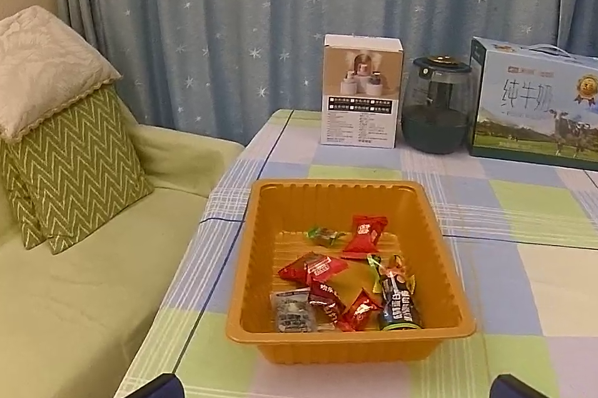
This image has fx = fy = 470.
Question: Give your best guess for how wide the orange tray is.
(A) 8 inches (B) 4 inches (C) 6 inches
Answer: A

Question: So how far is the white box at 361,68 from the orange tray at 285,208?
(A) 25 inches (B) 9 inches (C) 18 inches (D) 13 inches
Answer: D

Question: which of the blue milk carton box at 545,102 and the orange tray does the camera see from farther away
(A) the blue milk carton box (B) the orange tray
Answer: A

